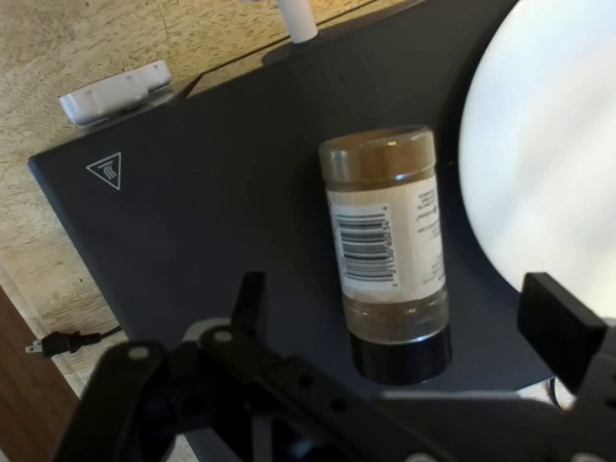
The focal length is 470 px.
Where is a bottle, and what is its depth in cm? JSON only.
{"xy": [378, 161], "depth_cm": 16.6}
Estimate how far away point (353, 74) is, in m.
0.20
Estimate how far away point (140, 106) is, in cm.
22.7
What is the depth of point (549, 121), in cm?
20.1
